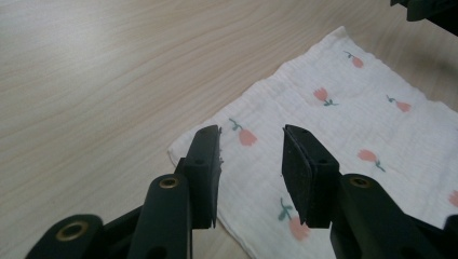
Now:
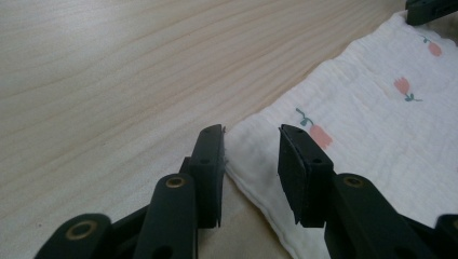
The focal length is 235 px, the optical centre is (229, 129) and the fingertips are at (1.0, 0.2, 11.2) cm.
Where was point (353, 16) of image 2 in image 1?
[288, 42]
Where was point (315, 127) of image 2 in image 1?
[244, 131]
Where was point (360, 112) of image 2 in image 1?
[282, 117]
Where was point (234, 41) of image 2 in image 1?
[188, 72]
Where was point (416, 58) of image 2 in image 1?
[339, 71]
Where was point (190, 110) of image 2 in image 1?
[151, 126]
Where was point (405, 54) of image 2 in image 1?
[330, 69]
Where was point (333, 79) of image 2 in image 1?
[262, 94]
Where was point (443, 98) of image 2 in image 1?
[357, 101]
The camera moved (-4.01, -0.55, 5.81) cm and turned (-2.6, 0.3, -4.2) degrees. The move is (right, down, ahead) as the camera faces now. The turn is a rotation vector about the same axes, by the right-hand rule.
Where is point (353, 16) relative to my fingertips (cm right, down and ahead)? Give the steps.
Same point in image 1: (288, 42)
Lens distortion: small
Corrected for the turn = (288, 42) rotated by (2.6, -0.3, 4.2) degrees = (294, 34)
Disparity in x = 294 - 353 = -59 px
Pixels from centre = 294 - 229 = 65 px
Depth = (focal length * move right - pixels from centre * move ahead) / disparity = (235 * (-4.01) - 65 * 5.81) / (-59) = (-942.35 - 377.65) / (-59) = -1320 / (-59) = 22.4 cm
Right of the camera ≈ 12.0 cm
Down from the camera ≈ -10.9 cm
Offset = (right, down, depth) - fingertips = (12.0, -10.9, 22.4) - (1.0, 0.2, 11.2) = (11.0, -11.1, 11.2) cm
Would the fingertips close on that exact spot? no
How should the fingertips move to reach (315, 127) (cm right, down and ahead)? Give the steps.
Same point in image 1: (244, 131)
Lens distortion: small
Corrected for the turn = (244, 131) rotated by (2.6, -0.3, 4.2) degrees = (243, 121)
Disparity in x = 243 - 315 = -72 px
Pixels from centre = 243 - 229 = 14 px
Depth = (focal length * move right - pixels from centre * move ahead) / disparity = (235 * (-4.01) - 14 * 5.81) / (-72) = (-942.35 - 81.34) / (-72) = -1023.69 / (-72) = 14.2 cm
Right of the camera = (x - centre x) * depth / focal length = (315 - 229) * 14.2 / 235 = 5.2 cm
Down from the camera = (y - centre y) * depth / focal length = (127 - 129) * 14.2 / 235 = -0.1 cm
Offset = (right, down, depth) - fingertips = (5.2, -0.1, 14.2) - (1.0, 0.2, 11.2) = (4.2, -0.3, 3.0) cm
Would the fingertips close on that exact spot? no
